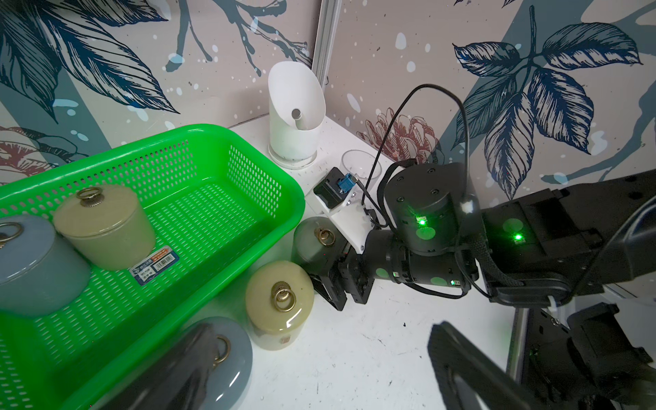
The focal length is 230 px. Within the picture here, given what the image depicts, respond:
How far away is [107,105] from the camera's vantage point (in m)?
0.422

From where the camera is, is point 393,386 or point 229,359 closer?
point 229,359

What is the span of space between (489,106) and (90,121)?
31.66 inches

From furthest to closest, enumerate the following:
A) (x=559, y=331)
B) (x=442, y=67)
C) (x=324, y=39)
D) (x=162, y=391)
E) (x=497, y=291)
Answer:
(x=324, y=39) → (x=442, y=67) → (x=559, y=331) → (x=497, y=291) → (x=162, y=391)

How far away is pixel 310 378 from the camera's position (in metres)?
0.294

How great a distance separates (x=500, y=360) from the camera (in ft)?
1.174

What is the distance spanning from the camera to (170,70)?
47.2 centimetres

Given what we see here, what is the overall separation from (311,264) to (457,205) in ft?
0.607

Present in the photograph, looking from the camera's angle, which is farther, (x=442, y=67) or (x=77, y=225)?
(x=442, y=67)

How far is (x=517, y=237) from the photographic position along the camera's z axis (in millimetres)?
200

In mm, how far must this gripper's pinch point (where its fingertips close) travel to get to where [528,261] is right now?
185

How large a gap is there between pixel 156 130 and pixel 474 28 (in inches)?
27.79

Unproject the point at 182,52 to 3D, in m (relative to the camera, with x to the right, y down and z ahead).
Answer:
(-0.291, -0.285, 0.472)

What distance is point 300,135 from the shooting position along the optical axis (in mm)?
467

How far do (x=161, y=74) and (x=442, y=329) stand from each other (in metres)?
0.600

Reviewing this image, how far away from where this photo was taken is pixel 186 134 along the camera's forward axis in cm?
39.8

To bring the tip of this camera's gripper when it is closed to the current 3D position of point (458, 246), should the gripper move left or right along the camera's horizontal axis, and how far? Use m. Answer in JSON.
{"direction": "right", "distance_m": 0.117}

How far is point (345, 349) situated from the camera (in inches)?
12.74

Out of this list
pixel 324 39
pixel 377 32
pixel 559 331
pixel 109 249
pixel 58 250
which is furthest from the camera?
pixel 324 39

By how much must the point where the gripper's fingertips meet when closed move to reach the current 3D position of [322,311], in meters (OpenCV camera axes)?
(-0.003, 0.107, 0.254)

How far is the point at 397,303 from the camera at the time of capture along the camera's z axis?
38.2 centimetres

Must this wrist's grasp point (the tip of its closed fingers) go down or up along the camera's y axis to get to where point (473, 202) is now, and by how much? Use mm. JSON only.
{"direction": "up", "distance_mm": 49}

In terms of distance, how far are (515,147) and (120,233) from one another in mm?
742

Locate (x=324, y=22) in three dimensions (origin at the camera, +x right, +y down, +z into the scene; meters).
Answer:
(0.001, -0.480, 0.663)

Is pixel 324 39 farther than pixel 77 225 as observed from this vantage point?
Yes

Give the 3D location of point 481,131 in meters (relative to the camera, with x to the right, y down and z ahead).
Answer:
(0.378, -0.154, 0.550)

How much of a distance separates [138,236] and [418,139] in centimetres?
66.0
